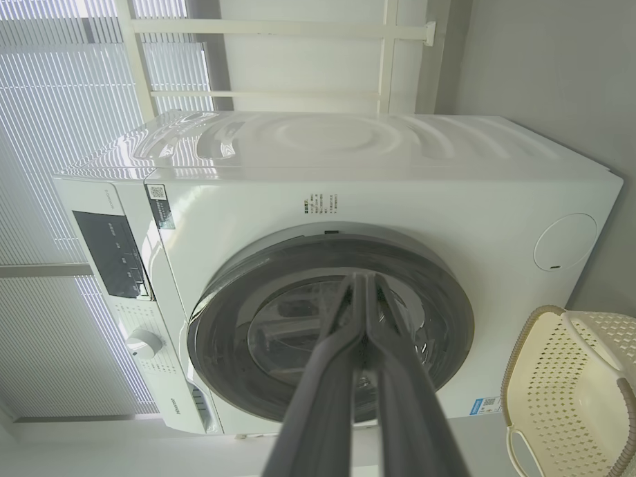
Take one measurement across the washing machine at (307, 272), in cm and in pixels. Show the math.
Physical span ≈ 79.4 cm
Edges: (94, 272), (580, 272)
Apparent span = 580 - 94 = 486 px
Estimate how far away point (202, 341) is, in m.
0.533
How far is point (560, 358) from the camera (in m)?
0.596
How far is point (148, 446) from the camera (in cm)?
211.0
